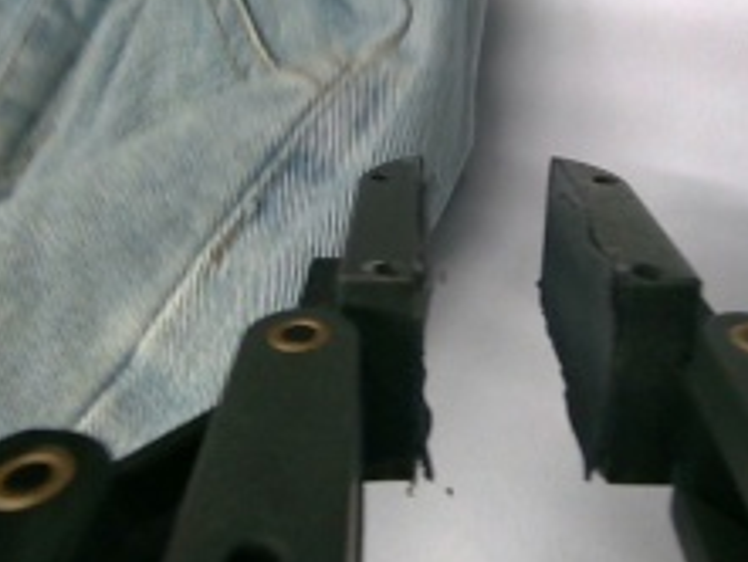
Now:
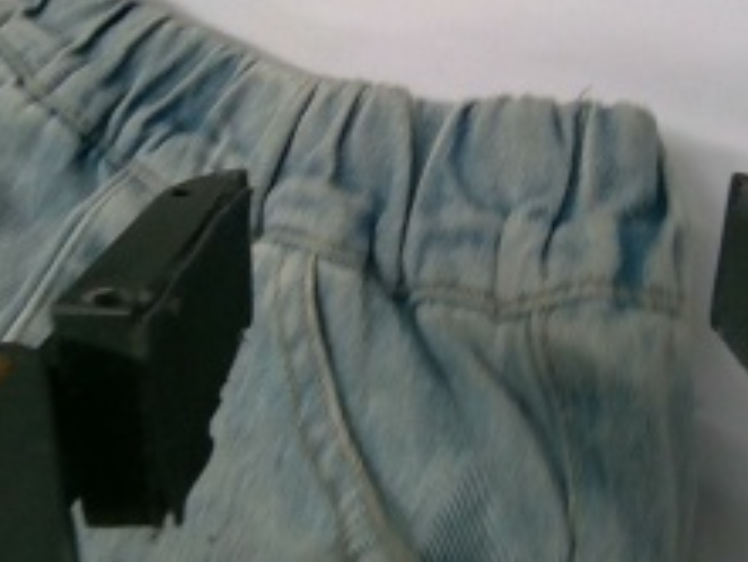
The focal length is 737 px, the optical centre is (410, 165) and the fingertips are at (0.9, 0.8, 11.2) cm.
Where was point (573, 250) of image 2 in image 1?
out of view
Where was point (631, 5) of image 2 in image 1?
out of view
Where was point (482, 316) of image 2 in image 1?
out of view
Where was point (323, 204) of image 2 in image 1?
out of view
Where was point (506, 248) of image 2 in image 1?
out of view
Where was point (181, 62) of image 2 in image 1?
out of view
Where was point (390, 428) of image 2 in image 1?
[297, 37]
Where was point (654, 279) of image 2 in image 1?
out of view
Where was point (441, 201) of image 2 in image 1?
out of view
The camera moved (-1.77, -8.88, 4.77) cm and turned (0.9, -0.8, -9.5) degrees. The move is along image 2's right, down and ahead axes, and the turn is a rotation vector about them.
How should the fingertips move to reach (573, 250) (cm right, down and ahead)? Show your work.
Same point in image 1: out of view, so can't triangulate
Estimated depth ≈ 13.0 cm
Right of the camera = (x - centre x) · depth / focal length = (573 - 410) · 13.0 / 737 = 2.9 cm
Down from the camera = (y - centre y) · depth / focal length = (250 - 165) · 13.0 / 737 = 1.5 cm
From the fingertips = (right, down, depth) - fingertips = (2.9, 1.5, 13.0) - (0.9, 0.8, 11.2) = (2.0, 0.7, 1.8) cm
Between the fingers? maybe
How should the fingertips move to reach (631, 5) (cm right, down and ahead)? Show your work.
Same point in image 1: out of view, so can't triangulate
Estimated depth ≈ 19.4 cm
Right of the camera = (x - centre x) · depth / focal length = (631 - 410) · 19.4 / 737 = 5.8 cm
Down from the camera = (y - centre y) · depth / focal length = (5 - 165) · 19.4 / 737 = -4.2 cm
From the fingertips = (right, down, depth) - fingertips = (5.8, -4.2, 19.4) - (0.9, 0.8, 11.2) = (4.9, -5.0, 8.2) cm
Between the fingers? no
